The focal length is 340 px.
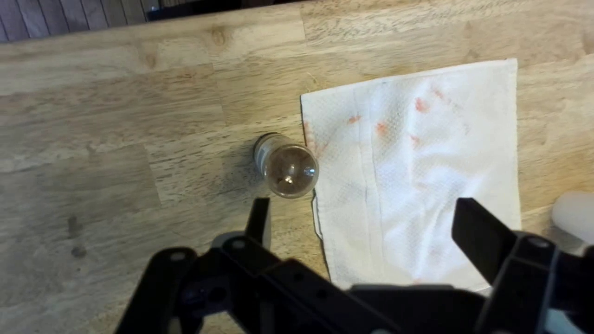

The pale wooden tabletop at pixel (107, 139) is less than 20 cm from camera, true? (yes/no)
No.

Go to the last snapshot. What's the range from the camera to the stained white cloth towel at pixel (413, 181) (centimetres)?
40.9 cm.

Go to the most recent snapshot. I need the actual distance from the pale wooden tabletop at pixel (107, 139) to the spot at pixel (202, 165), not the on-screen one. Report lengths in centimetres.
9.3 cm.

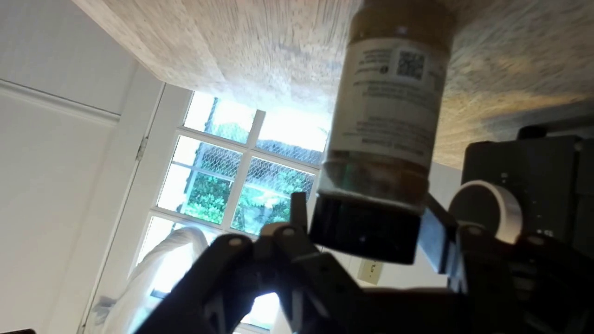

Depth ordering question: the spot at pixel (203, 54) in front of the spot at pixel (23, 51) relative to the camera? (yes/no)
Yes.

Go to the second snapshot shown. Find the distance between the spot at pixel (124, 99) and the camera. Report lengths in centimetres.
174.5 cm.

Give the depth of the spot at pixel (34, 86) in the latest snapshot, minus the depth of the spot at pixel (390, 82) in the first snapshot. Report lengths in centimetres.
130.0 cm.

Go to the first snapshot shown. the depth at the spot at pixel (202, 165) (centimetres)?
35.5 cm.

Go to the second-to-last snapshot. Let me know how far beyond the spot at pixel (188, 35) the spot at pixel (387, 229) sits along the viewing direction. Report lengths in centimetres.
8.5 cm.

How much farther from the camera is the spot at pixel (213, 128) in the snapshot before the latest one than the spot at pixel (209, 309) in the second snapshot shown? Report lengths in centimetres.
26.3 cm.

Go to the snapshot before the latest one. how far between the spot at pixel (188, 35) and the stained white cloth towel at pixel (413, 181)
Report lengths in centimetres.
29.5 cm.

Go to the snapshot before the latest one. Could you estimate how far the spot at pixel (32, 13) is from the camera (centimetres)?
102.1 cm.

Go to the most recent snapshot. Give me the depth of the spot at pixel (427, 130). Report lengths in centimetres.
13.2 cm.

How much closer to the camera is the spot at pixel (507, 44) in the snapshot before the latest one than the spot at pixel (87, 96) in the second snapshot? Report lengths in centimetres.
130.7 cm.

